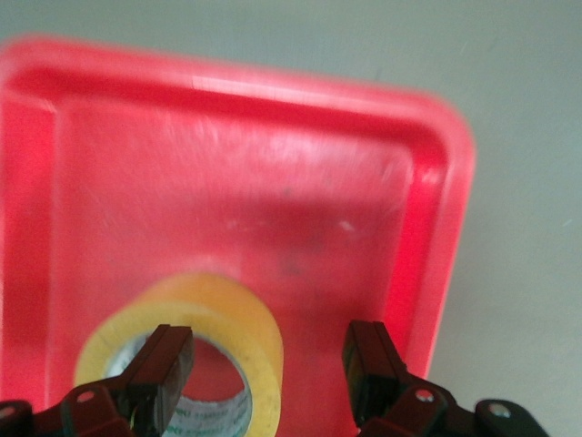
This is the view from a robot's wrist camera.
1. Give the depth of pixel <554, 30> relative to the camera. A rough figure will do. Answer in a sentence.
The camera is 8 inches from pixel <554, 30>.
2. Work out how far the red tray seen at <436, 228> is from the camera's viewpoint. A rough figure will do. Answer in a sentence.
The depth is 8 inches.
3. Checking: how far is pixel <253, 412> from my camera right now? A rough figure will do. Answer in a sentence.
It's 7 inches away.
